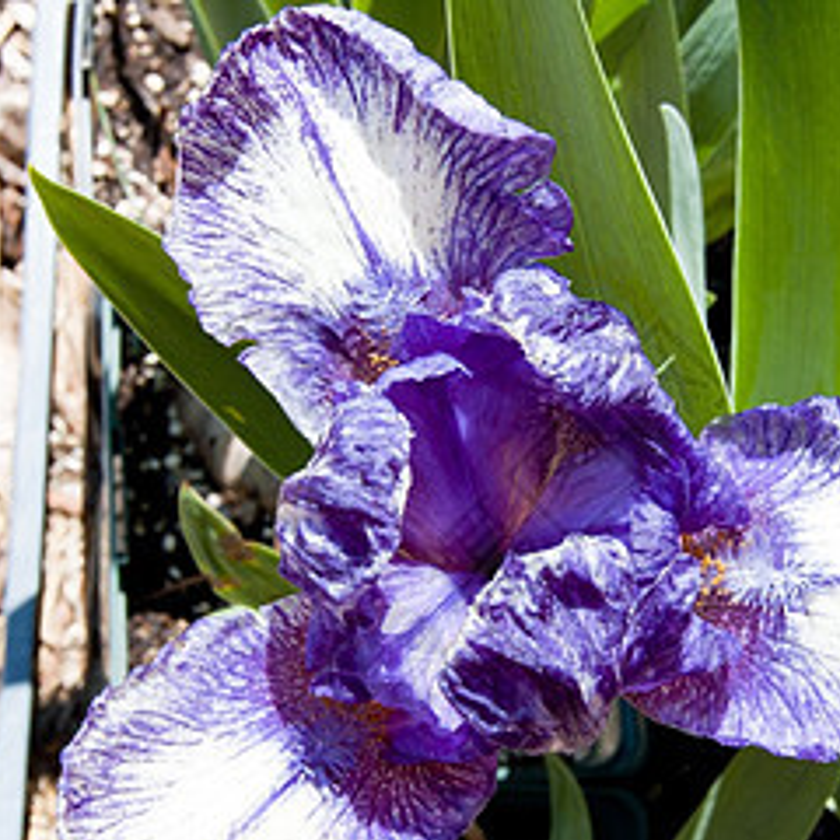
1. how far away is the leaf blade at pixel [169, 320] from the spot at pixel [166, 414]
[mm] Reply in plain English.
The distance from the spot at pixel [166, 414] to the leaf blade at pixel [169, 320] is 137 mm.
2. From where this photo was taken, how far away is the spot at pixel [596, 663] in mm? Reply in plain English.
The estimated depth of the spot at pixel [596, 663] from the camera is 244 mm.
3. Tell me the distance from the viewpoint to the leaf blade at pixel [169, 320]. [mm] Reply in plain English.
The distance from the camera to the leaf blade at pixel [169, 320] is 299 mm.
